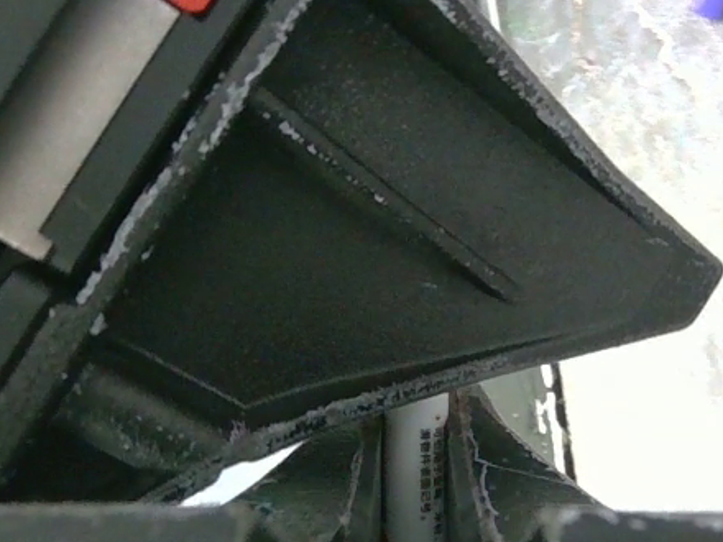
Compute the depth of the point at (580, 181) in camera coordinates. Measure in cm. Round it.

About 10 centimeters from the camera.

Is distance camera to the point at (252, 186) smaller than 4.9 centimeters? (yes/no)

No.

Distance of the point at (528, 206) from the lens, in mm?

I'd say 101 millimeters.

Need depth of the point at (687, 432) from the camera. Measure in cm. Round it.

Estimated at 26 centimeters.

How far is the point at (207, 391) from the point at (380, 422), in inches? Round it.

Somewhere around 1 inch.

